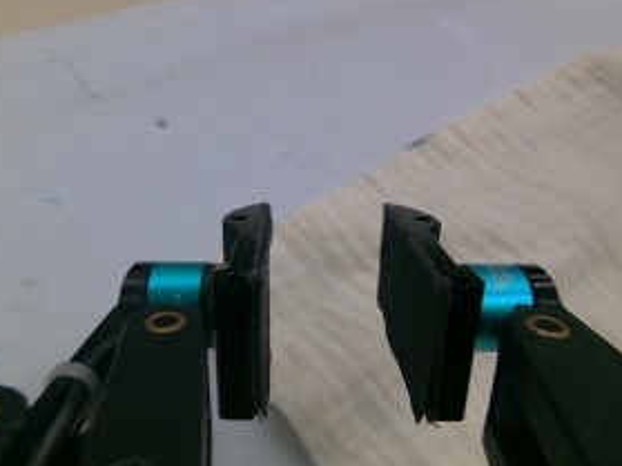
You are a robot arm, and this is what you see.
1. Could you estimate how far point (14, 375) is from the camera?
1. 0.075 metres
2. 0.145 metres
2.
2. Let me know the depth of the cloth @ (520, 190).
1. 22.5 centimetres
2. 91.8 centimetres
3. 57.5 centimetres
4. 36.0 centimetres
1.
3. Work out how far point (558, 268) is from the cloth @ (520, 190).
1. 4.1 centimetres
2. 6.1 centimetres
1.
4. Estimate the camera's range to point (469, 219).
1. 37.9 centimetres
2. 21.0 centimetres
2.
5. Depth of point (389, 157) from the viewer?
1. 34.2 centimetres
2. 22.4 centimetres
2.
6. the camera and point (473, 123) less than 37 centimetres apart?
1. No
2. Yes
2.
